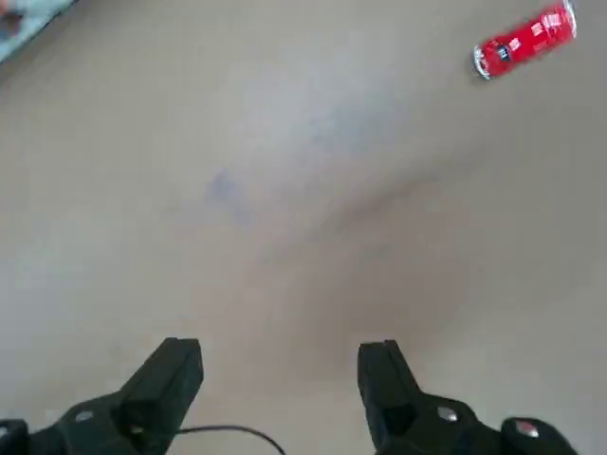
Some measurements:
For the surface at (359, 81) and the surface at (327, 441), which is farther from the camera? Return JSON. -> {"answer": "surface at (327, 441)"}
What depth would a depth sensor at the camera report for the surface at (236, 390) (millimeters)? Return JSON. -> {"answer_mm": 633}
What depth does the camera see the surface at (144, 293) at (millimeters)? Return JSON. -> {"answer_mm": 598}
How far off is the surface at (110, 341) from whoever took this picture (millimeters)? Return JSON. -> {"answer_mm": 631}
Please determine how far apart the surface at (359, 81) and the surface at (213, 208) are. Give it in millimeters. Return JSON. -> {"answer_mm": 272}
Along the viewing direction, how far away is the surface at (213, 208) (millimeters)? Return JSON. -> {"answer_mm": 547}
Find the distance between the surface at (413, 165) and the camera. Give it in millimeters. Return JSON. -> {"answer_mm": 505}
